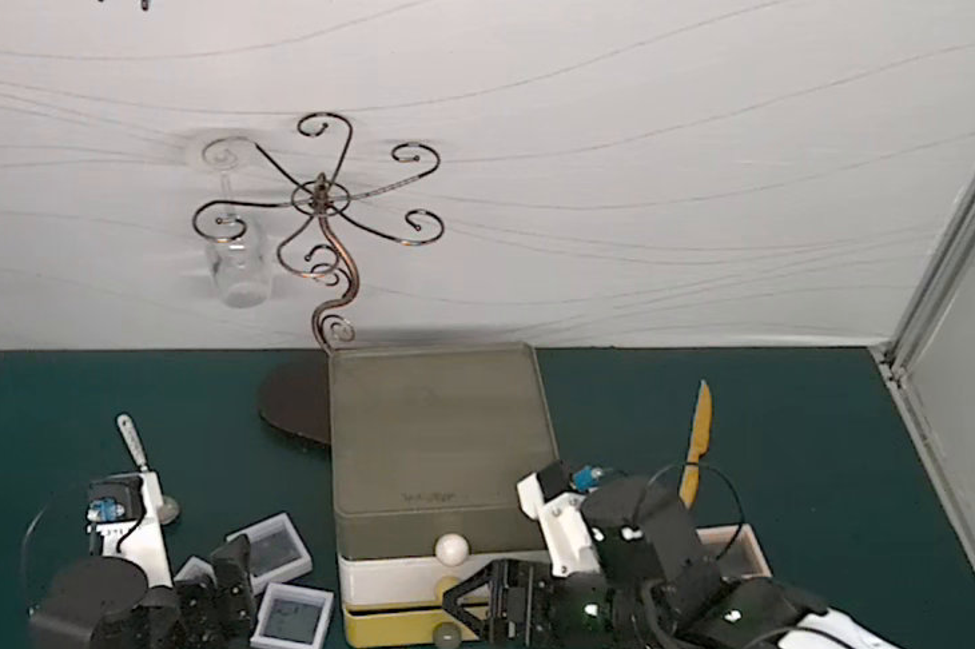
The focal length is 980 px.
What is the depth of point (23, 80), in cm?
97.4
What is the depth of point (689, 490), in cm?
110.0
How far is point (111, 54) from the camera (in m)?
0.956
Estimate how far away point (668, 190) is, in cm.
109.3
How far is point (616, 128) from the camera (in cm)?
100.5
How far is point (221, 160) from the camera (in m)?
0.941
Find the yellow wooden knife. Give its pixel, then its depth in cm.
(703, 403), 119.0 cm
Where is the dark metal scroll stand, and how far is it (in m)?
(313, 249), 0.860 m
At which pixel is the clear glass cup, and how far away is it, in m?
(241, 282), 1.055 m
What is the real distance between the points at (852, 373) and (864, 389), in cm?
2.5
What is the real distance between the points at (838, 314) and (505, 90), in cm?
53.6
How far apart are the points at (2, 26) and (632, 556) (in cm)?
77.0
